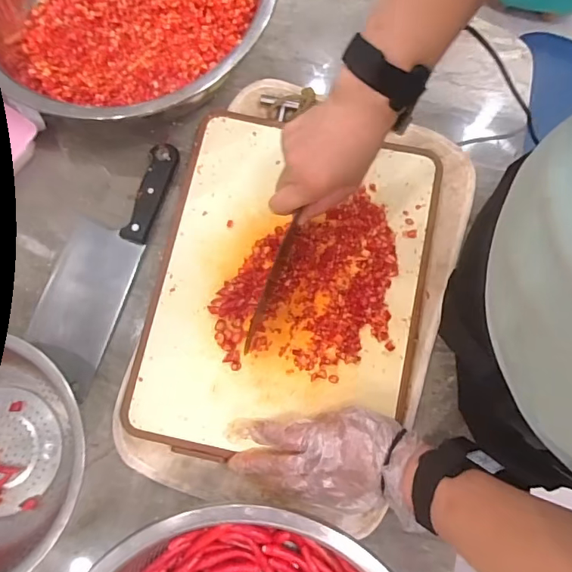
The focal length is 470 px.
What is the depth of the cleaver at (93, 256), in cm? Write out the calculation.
Opposite edges: (170, 144), (70, 386)
Actual span ~ 27.3 cm
Span in pixels = sqrt((170 - 70)**2 + (386 - 144)**2) = 262 px
Depth = focal length * actual span / span in pixels = 470 * 27.3 / 262 = 49.0 cm
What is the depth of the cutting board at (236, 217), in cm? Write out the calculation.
Opposite edges: (278, 127), (210, 458)
Actual span ~ 33.8 cm
Span in pixels = sqrt((278 - 210)**2 + (458 - 127)**2) = 338 px
Depth = focal length * actual span / span in pixels = 470 * 33.8 / 338 = 47.0 cm
